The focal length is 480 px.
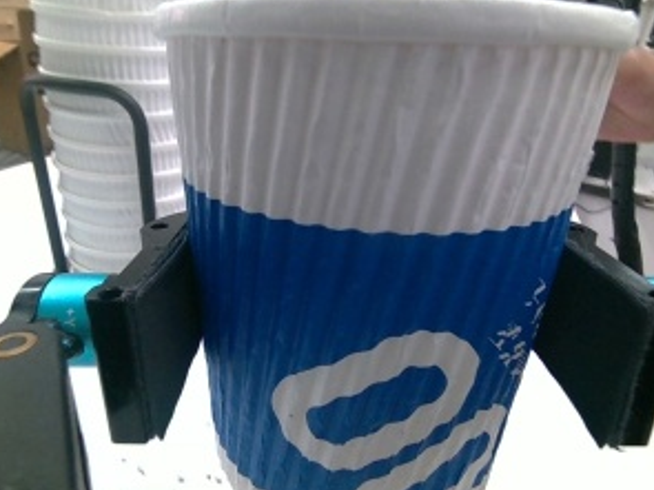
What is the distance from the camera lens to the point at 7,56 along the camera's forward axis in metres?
2.087

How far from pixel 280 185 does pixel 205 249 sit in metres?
0.022

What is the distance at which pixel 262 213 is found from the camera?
0.063 metres

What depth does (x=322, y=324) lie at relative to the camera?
66mm

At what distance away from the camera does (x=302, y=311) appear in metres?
0.066

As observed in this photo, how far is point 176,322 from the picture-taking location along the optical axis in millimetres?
80

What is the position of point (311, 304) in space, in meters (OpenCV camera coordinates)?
(-0.002, 0.008, 0.065)

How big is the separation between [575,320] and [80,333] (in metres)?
0.081

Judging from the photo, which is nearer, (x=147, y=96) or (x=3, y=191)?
(x=147, y=96)

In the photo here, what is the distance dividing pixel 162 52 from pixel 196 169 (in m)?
0.170

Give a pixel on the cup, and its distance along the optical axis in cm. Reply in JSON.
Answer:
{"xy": [380, 273], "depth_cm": 6.2}

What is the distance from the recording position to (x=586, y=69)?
57 mm

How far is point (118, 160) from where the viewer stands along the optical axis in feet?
0.730

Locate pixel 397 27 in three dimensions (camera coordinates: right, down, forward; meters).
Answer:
(0.007, -0.022, 0.049)

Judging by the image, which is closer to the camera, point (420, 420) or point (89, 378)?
point (420, 420)

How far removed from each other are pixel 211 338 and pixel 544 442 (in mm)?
194

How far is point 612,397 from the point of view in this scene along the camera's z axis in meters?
0.075
